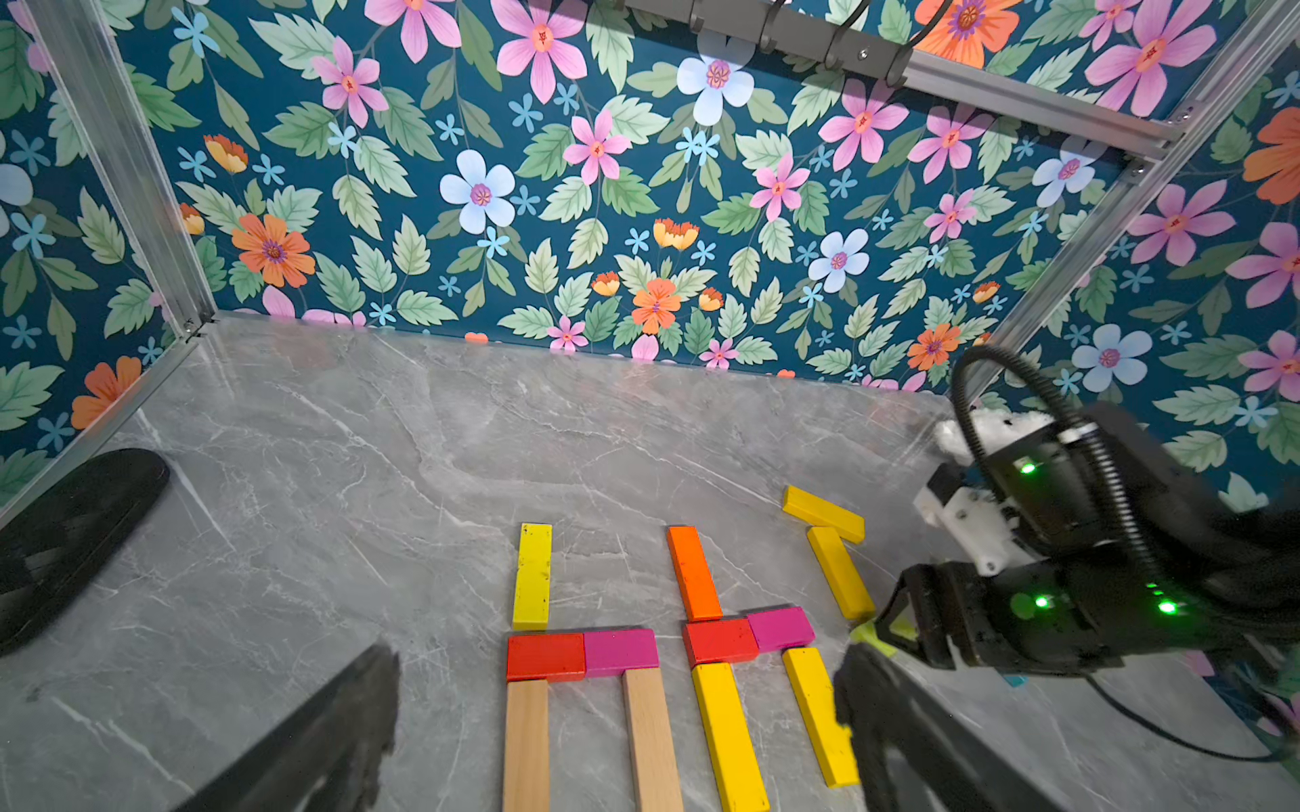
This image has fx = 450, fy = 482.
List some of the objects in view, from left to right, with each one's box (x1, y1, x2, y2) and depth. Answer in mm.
- natural wood block: [502, 680, 550, 812], 305 mm
- red wooden block: [506, 633, 586, 682], 353 mm
- yellow wooden block: [513, 523, 552, 631], 376 mm
- magenta wooden block: [584, 629, 659, 678], 366 mm
- natural wood block: [623, 667, 684, 812], 317 mm
- orange wooden block: [668, 526, 722, 622], 424 mm
- red wooden block: [684, 618, 759, 668], 394 mm
- yellow wooden block: [693, 662, 771, 812], 325 mm
- magenta wooden block: [747, 606, 815, 653], 411 mm
- yellow wooden block: [782, 648, 860, 788], 383 mm
- yellow wooden block: [783, 486, 865, 543], 531 mm

